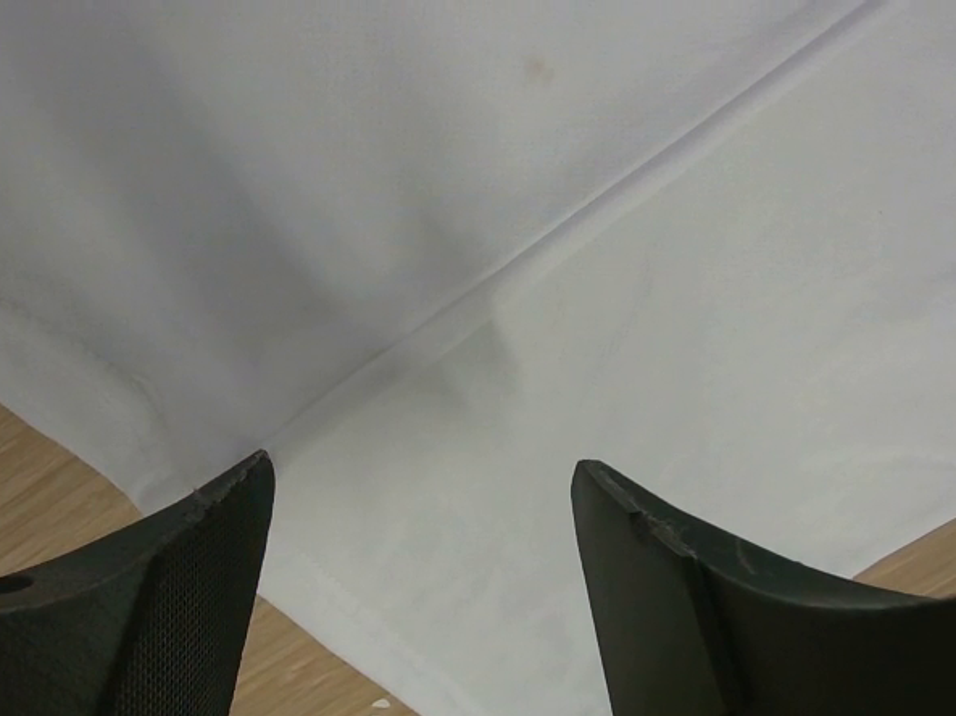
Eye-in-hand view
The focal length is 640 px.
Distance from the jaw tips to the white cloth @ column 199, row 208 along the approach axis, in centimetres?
4.1 cm
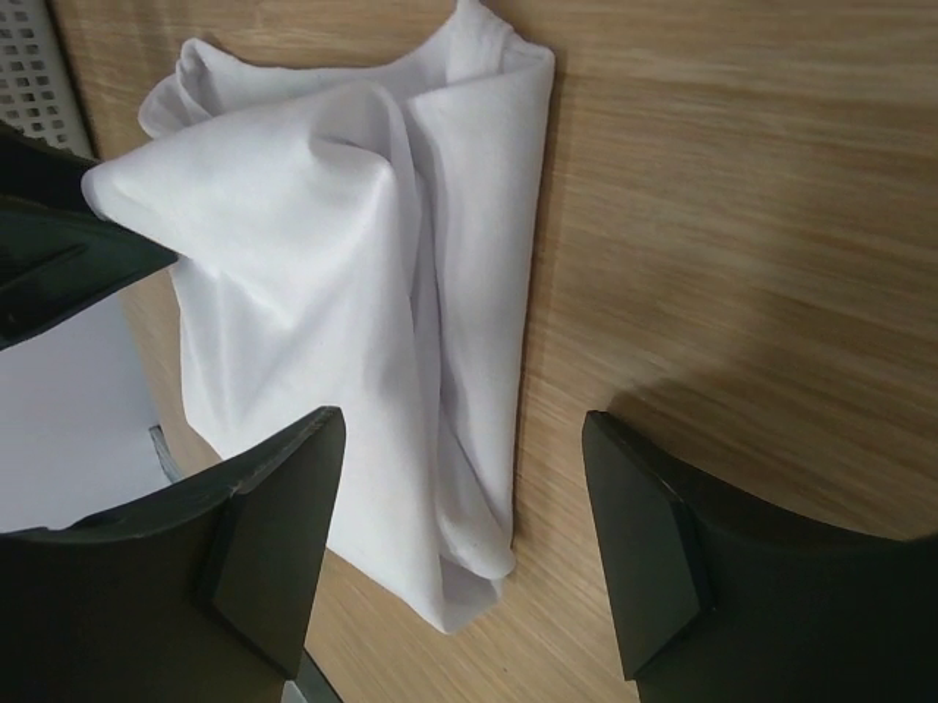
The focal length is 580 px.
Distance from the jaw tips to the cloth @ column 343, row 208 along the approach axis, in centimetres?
4.2 cm
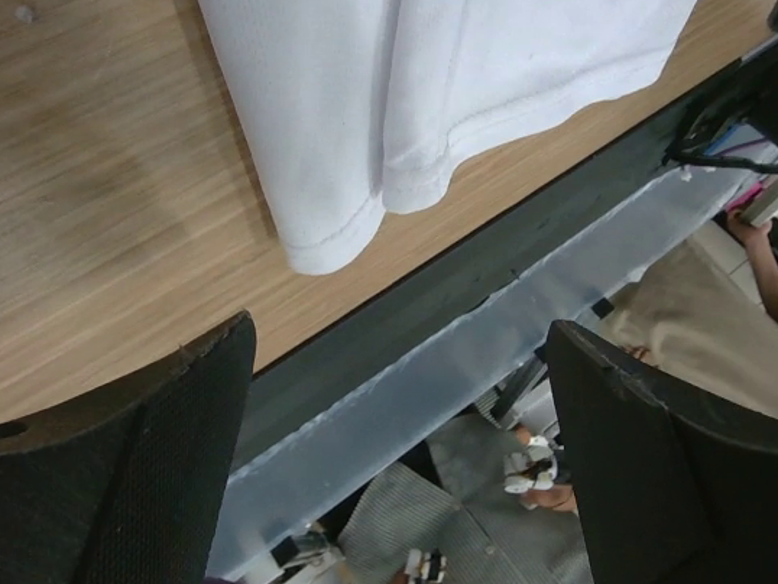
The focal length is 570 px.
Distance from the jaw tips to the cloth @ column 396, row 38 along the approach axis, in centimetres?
4.8 cm
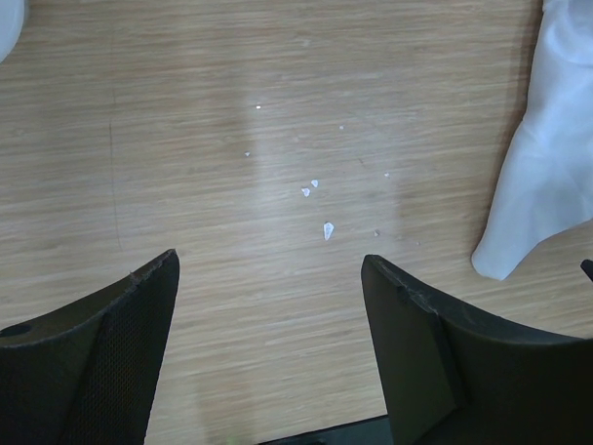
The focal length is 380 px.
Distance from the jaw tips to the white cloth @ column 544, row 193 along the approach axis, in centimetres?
17.0 cm
